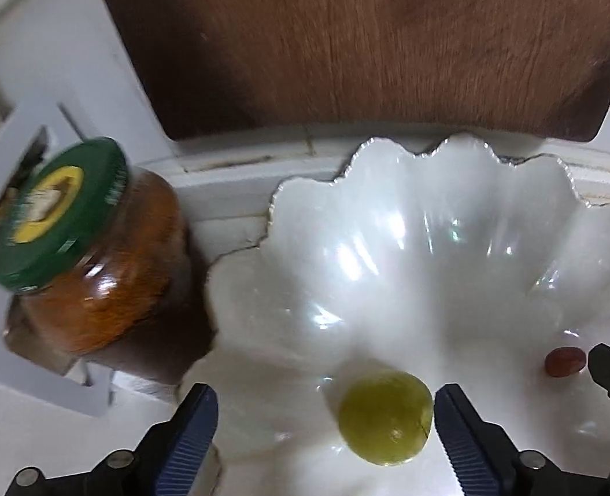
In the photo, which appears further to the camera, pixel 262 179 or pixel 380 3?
pixel 262 179

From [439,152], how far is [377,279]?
0.302 ft

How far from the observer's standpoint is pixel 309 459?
163mm

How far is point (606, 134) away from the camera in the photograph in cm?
18.5

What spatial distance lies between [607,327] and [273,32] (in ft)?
0.848

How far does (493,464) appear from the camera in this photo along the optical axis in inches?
2.44

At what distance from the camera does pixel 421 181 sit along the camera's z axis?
219mm

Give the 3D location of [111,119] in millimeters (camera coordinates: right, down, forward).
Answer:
(-145, -101, 228)

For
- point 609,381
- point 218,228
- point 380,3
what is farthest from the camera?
point 218,228

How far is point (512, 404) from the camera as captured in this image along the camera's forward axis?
168 mm

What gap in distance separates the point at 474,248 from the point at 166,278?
19.2 centimetres

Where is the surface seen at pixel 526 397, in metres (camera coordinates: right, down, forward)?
(0.132, 0.085, 0.168)

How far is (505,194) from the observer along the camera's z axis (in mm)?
210

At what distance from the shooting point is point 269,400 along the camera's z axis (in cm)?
17.2

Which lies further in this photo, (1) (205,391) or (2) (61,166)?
(2) (61,166)

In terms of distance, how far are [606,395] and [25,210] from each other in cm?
33.4

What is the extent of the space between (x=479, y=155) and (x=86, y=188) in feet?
0.719

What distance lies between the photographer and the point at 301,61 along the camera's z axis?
6.33 inches

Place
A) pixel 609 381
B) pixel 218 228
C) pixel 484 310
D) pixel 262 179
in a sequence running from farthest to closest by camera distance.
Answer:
1. pixel 218 228
2. pixel 262 179
3. pixel 484 310
4. pixel 609 381

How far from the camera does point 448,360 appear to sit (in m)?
0.192

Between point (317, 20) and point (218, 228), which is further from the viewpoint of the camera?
point (218, 228)

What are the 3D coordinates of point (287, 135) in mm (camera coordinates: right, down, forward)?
(-13, -80, 242)

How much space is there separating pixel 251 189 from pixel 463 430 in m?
0.226
